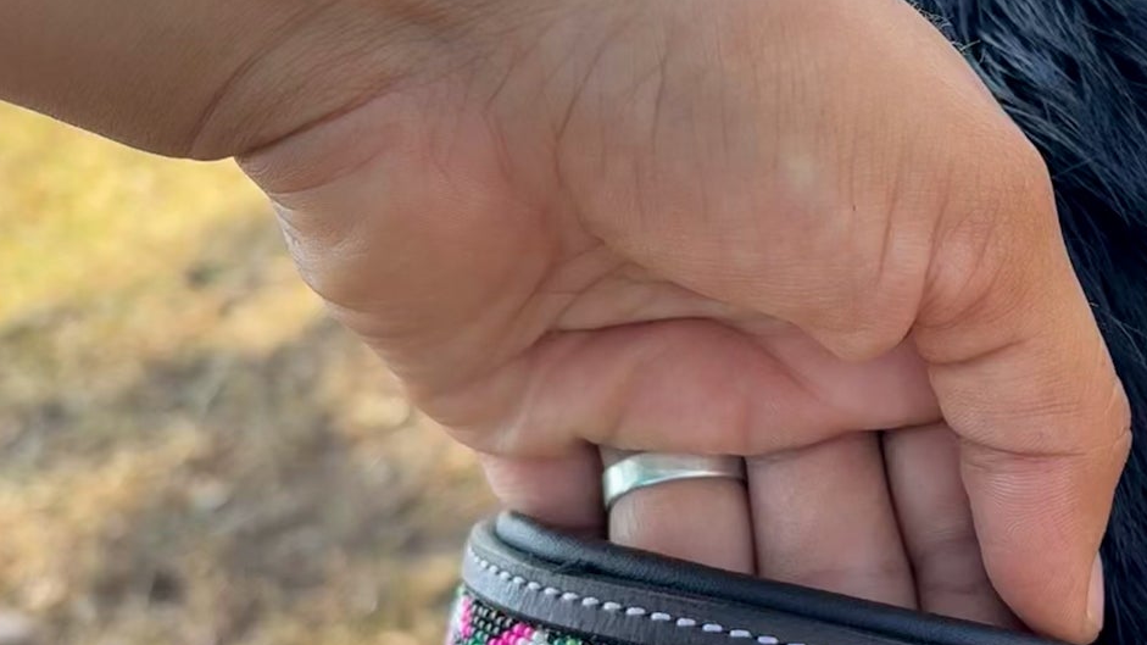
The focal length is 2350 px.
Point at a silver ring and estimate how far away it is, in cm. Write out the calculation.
Location: (664, 471)
Endpoints: (602, 478), (741, 462)
Size in pixels = sqrt((741 - 602)**2 + (478 - 462)**2) = 140 px
True size ~ 2.1 cm
Distance = focal length * true size / size in pixels = 2350 * 2.1 / 140 = 35.2 cm
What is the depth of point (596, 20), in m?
0.280
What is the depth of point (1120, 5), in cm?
34.4
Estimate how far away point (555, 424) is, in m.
0.356
